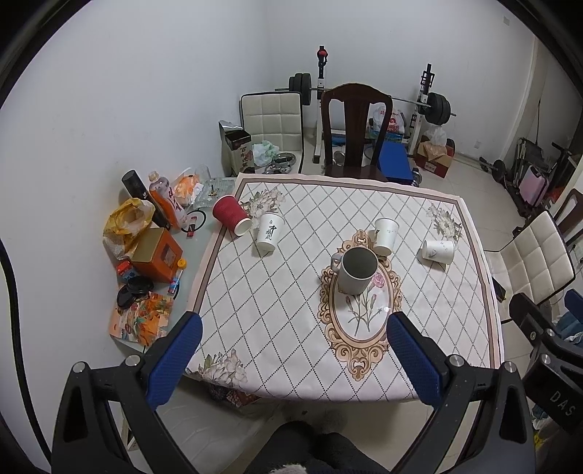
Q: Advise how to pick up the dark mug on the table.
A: Grip it by the handle or around its sides.
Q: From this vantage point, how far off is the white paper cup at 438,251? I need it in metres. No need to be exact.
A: 0.52
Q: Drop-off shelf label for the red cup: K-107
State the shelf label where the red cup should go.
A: K-107
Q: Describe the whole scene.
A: A table with a patterned cover holds a dark mug and several paper cups, most of them white and one red. Chairs stand around it, with a barbell on a rack behind and assorted bags and bottles off to the left. Black gripper fingers show at the lower left and right.
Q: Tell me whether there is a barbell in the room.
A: Yes, a barbell rests on a rack at the back of the room.
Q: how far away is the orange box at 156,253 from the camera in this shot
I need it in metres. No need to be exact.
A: 0.51
